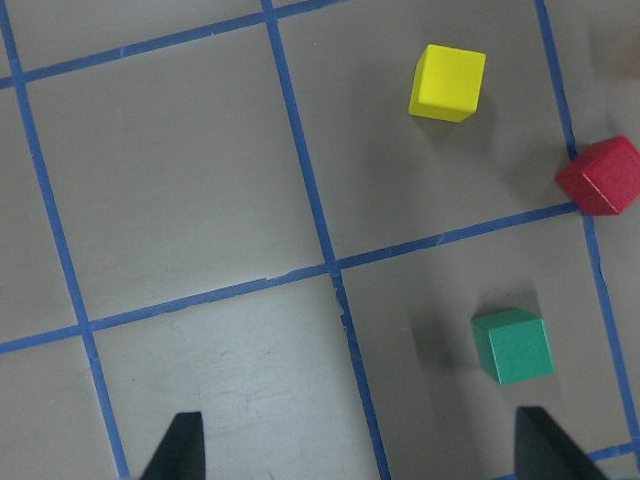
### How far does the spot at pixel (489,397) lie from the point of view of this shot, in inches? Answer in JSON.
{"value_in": 19}

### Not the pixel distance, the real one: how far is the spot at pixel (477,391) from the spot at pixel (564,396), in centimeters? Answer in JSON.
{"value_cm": 8}

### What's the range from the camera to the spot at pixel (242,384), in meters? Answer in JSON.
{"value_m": 0.48}

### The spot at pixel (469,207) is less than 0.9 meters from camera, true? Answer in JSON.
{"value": true}

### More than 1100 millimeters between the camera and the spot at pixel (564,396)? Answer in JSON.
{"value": false}

